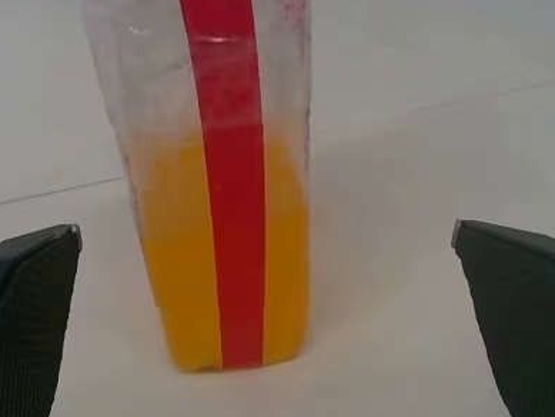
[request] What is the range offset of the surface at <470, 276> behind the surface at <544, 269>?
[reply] 23 millimeters
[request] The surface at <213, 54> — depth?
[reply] 111 millimeters
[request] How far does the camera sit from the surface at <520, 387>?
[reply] 87 millimeters
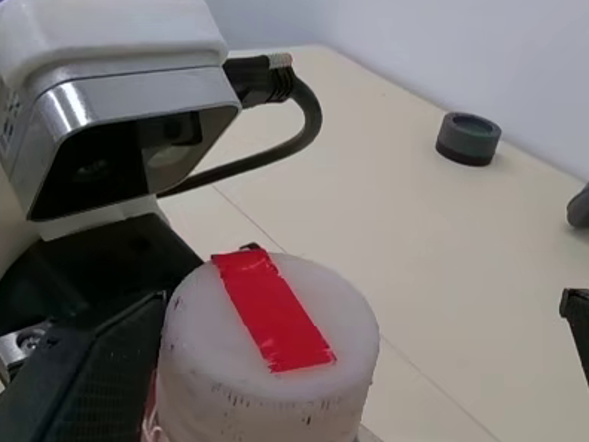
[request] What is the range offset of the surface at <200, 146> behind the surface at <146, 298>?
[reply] 48 millimeters
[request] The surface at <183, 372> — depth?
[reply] 95 millimeters
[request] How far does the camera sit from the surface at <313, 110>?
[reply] 176 millimeters
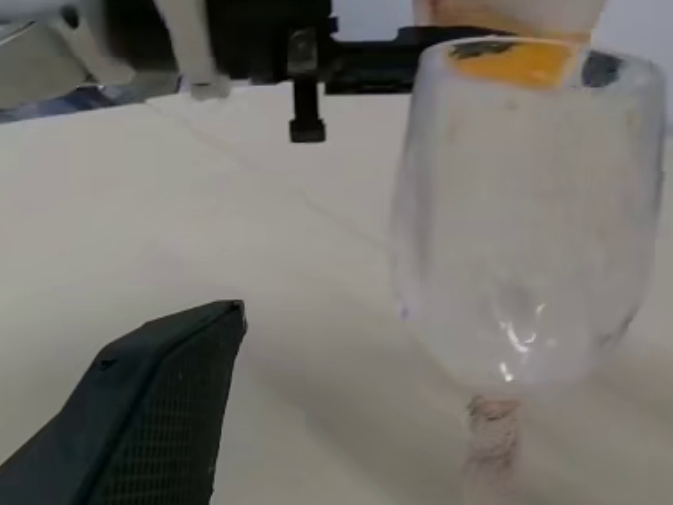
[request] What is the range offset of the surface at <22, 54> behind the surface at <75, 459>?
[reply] 166 millimeters
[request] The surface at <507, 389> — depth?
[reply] 175 millimeters
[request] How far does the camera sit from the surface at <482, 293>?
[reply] 164 millimeters
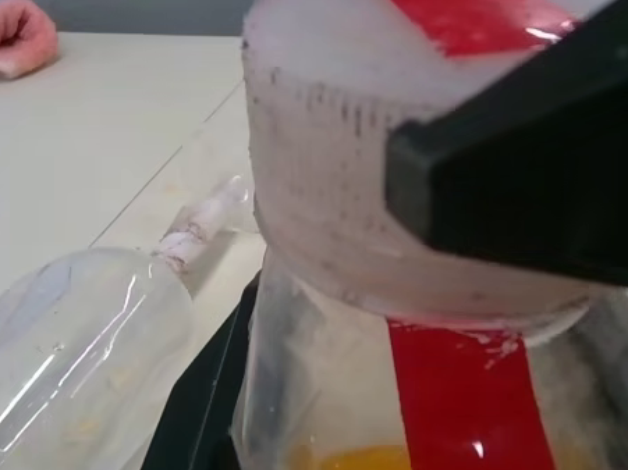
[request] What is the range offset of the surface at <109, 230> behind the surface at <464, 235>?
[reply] 312 millimeters
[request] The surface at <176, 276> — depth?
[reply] 262 millimeters
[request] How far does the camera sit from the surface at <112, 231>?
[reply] 360 millimeters
